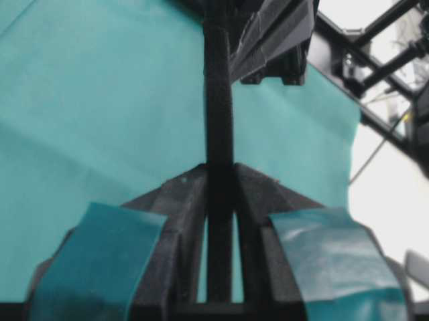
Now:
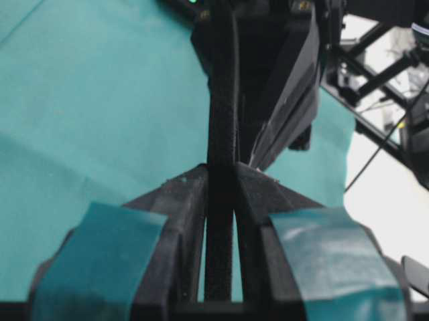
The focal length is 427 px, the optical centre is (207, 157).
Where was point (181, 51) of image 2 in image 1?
[184, 40]
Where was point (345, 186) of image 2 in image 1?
[349, 178]
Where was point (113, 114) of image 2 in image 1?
[115, 103]
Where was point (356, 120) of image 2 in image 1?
[361, 112]
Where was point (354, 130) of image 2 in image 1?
[359, 121]
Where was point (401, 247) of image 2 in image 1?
[403, 242]
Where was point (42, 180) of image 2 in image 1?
[42, 170]
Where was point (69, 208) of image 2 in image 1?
[69, 199]
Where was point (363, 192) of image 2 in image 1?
[367, 185]
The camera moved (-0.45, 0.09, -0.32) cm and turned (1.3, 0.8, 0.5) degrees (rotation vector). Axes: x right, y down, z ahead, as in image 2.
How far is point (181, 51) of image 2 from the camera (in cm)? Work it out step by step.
In image 1: (184, 40)
Lens distortion: small
With the camera's turn undone = (184, 40) rotated by (-1.3, -0.8, -0.5) degrees = (177, 50)
Shift in x = 177 - 181 = -4 px, too small to triangulate
Depth ≈ 57.9 cm
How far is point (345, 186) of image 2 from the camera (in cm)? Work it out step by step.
In image 1: (349, 178)
Lens distortion: small
With the camera's turn undone = (349, 178) rotated by (-1.3, -0.8, -0.5) degrees = (343, 186)
Shift in x = 343 - 345 = -2 px, too small to triangulate
Depth ≈ 65.4 cm
